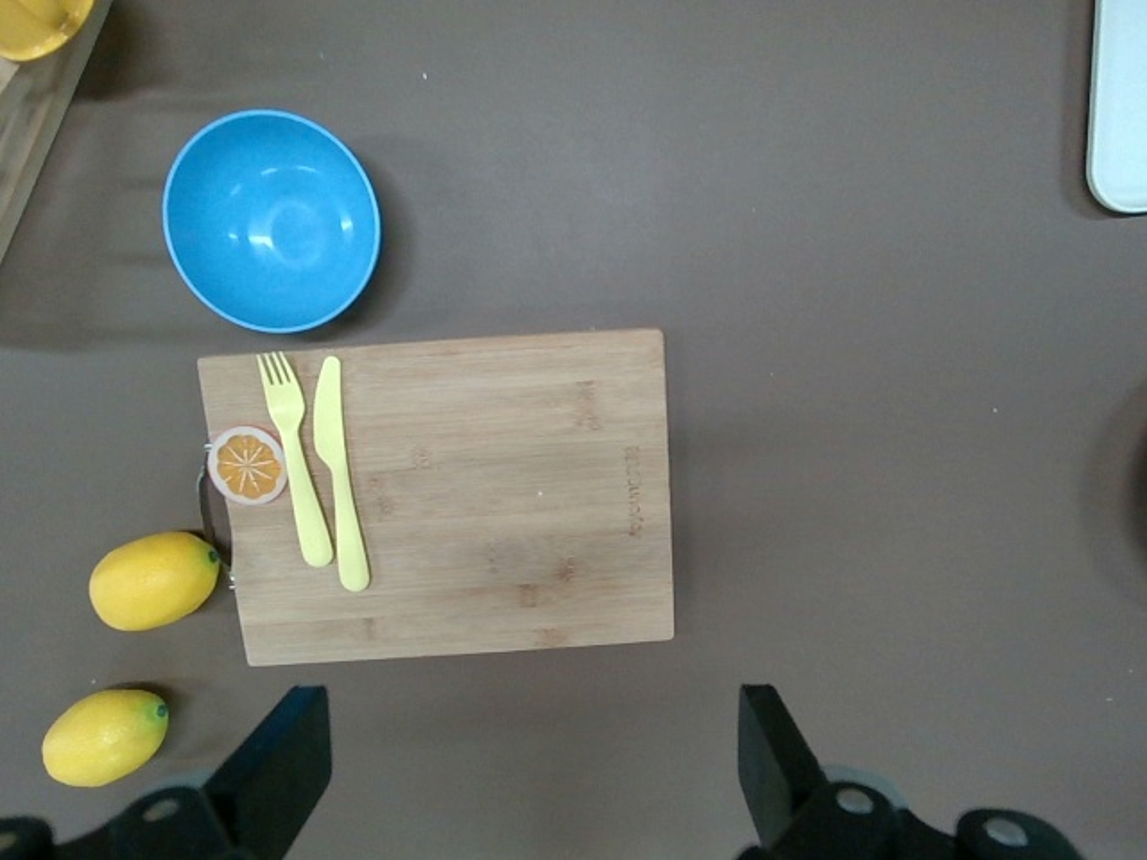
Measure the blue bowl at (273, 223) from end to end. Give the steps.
Real span ~ 13.3 cm
Opposite edges: (197, 295), (345, 147)
Span in the image = sqrt((345 - 197)**2 + (295 - 147)**2) = 209 px
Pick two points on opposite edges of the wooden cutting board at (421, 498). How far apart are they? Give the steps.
Real span ~ 32.2 cm
Opposite edges: (228, 510), (666, 484)
Span in the image = sqrt((666 - 228)**2 + (510 - 484)**2) = 439 px
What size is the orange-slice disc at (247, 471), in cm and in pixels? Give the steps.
Real span ~ 5.6 cm
Opposite edges: (247, 427), (247, 504)
Span in the image = 504 - 427 = 77 px
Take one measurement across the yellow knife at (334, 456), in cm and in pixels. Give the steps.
Real span ~ 16.7 cm
Opposite edges: (322, 367), (353, 590)
Span in the image = sqrt((353 - 322)**2 + (590 - 367)**2) = 225 px
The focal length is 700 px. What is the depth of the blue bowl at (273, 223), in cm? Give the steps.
Distance from the camera = focal length * real span / span in the image = 700 * 13.3 / 209 = 44.5 cm
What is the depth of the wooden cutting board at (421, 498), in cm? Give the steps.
Distance from the camera = focal length * real span / span in the image = 700 * 32.2 / 439 = 51.3 cm
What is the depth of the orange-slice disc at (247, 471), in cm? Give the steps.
Distance from the camera = focal length * real span / span in the image = 700 * 5.6 / 77 = 50.9 cm
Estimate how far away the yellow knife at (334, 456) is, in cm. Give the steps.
Distance from the camera = focal length * real span / span in the image = 700 * 16.7 / 225 = 52.0 cm
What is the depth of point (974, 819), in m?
0.098
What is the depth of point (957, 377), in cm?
51.5
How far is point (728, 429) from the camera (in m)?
0.517
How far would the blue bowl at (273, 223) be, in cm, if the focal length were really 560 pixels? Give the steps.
Distance from the camera = focal length * real span / span in the image = 560 * 13.3 / 209 = 35.6 cm
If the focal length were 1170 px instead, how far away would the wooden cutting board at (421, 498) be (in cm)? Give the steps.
Distance from the camera = focal length * real span / span in the image = 1170 * 32.2 / 439 = 85.8 cm
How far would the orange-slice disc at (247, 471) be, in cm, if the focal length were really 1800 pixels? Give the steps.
Distance from the camera = focal length * real span / span in the image = 1800 * 5.6 / 77 = 130.9 cm
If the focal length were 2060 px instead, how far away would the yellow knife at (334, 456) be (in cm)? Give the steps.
Distance from the camera = focal length * real span / span in the image = 2060 * 16.7 / 225 = 152.9 cm
